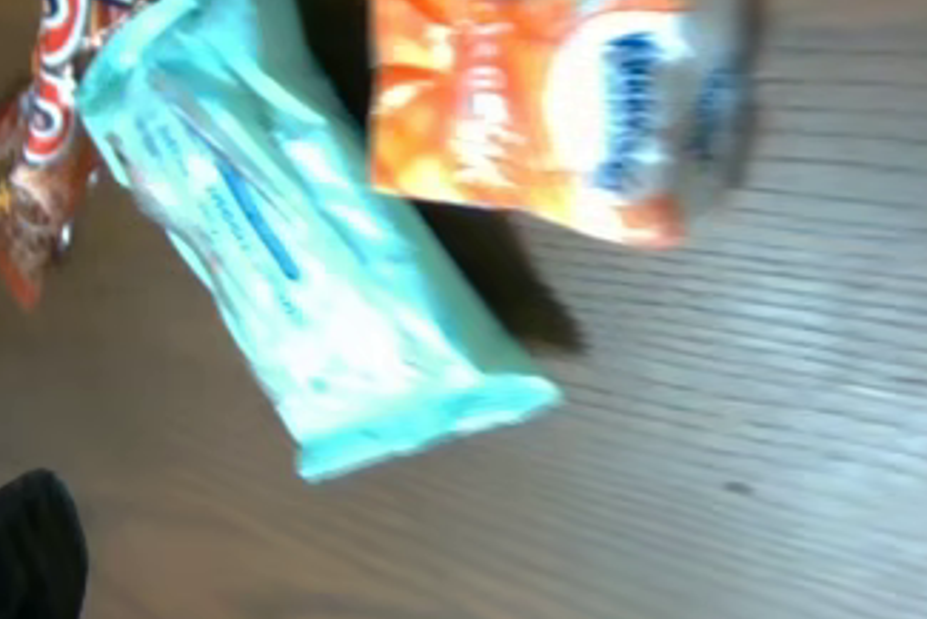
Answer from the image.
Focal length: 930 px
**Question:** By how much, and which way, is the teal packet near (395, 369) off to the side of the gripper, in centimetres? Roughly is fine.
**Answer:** left by 3

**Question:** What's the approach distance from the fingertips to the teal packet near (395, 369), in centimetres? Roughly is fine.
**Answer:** 11

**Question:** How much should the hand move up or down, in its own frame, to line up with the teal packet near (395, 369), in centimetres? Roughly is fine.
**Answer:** down by 6

